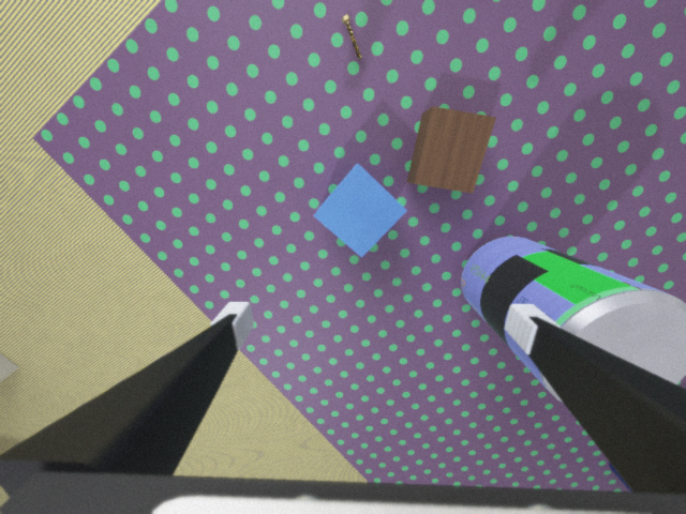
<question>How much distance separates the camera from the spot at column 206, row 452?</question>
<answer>Approximately 125.5 centimetres.</answer>
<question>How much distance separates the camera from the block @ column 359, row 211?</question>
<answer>Approximately 17.1 centimetres.</answer>
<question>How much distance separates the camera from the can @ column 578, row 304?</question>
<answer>Approximately 12.6 centimetres.</answer>
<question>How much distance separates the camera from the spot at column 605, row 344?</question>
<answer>Approximately 12.5 centimetres.</answer>
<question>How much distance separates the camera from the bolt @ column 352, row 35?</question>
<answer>Approximately 17.4 centimetres.</answer>
